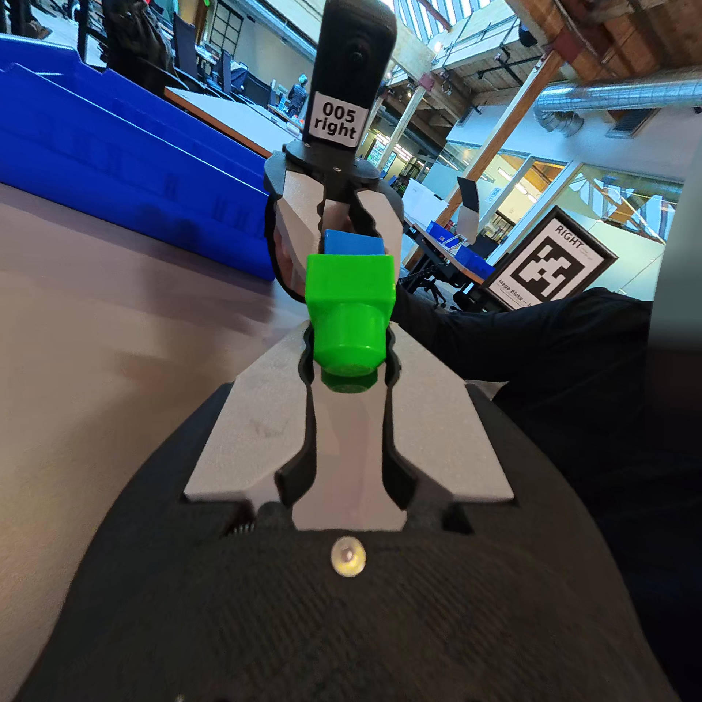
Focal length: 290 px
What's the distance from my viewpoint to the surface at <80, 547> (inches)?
Looks like 5.0 in.
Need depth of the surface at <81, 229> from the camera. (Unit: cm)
Approximately 28.0 cm.
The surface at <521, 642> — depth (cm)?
Roughly 4.1 cm from the viewpoint.
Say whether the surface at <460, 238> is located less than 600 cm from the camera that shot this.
yes
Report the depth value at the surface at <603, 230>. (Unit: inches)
It's roughly 157.4 in from the lens.
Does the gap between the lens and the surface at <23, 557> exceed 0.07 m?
yes
